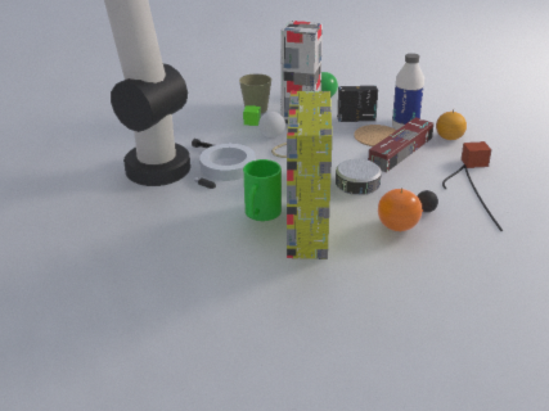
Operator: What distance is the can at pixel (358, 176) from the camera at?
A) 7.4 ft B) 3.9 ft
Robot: B
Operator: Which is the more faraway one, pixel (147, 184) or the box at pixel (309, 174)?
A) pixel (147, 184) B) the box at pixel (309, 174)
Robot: A
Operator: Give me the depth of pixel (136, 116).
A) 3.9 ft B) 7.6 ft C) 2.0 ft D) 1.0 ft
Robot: A
